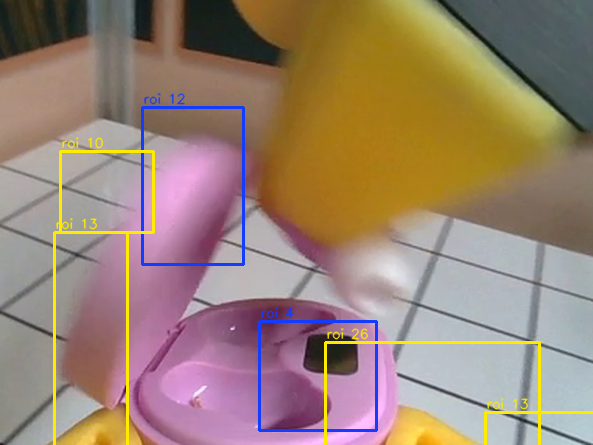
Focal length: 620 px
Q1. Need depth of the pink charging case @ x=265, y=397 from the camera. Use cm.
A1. 8.8 cm.

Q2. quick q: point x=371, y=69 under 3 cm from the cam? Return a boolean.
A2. False

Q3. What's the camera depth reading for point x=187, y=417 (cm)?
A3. 7.8 cm.

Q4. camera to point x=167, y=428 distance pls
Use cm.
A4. 7.7 cm.

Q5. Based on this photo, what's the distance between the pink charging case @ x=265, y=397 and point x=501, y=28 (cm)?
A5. 5.8 cm.

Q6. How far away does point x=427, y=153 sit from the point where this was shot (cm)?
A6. 8.3 cm.

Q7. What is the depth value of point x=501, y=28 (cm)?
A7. 7.6 cm.

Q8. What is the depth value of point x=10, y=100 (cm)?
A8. 71.2 cm.

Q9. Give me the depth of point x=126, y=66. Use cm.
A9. 85.9 cm.

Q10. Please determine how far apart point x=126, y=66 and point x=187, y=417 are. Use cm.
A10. 85.0 cm.

